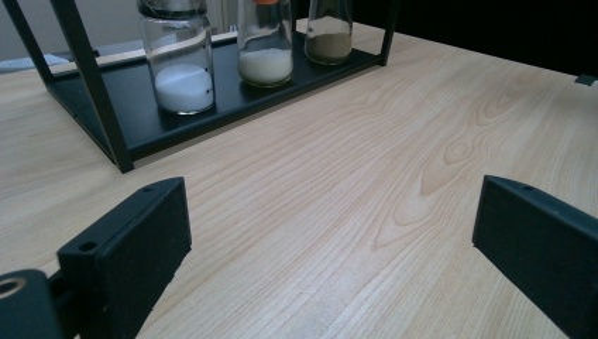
What is the true 3D distance from the point at (356, 202) to the point at (567, 95)? 413 mm.
The point at (460, 146) and the point at (334, 51): distance? 212 mm.
please estimate depth for the point at (334, 51) 421 mm.
Can you tell how far the point at (567, 95) is from the camera? 428 mm.
